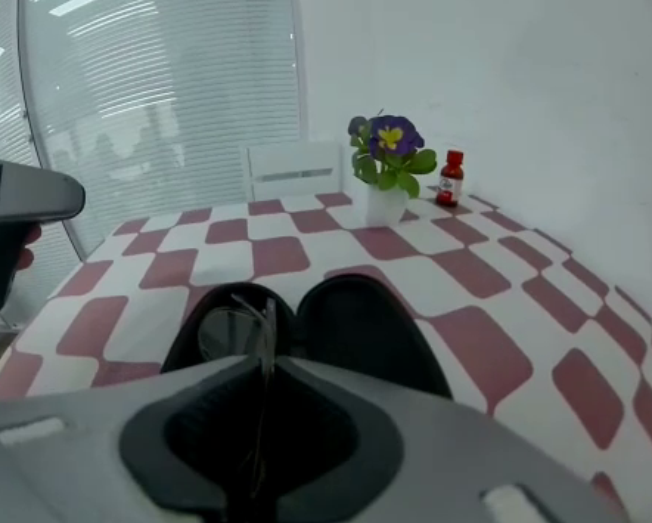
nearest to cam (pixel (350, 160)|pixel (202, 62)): Pixel (202, 62)
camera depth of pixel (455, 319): 18.8 cm
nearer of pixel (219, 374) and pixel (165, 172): Pixel (219, 374)
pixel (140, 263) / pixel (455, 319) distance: 35.4 cm
